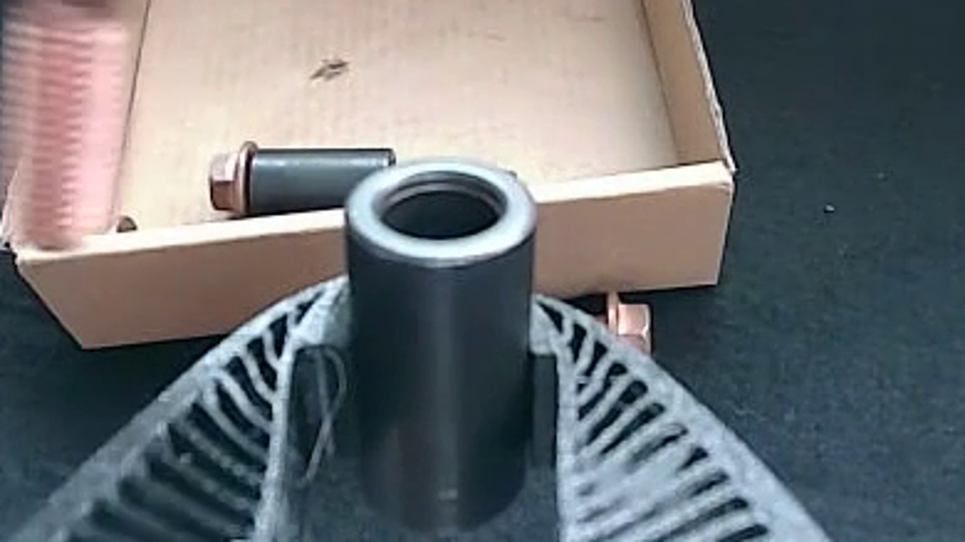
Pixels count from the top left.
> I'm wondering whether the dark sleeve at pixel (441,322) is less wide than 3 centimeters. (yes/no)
Yes
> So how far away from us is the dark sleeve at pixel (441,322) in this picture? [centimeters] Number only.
11.0
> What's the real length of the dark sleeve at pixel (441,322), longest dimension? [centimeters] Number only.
4.0
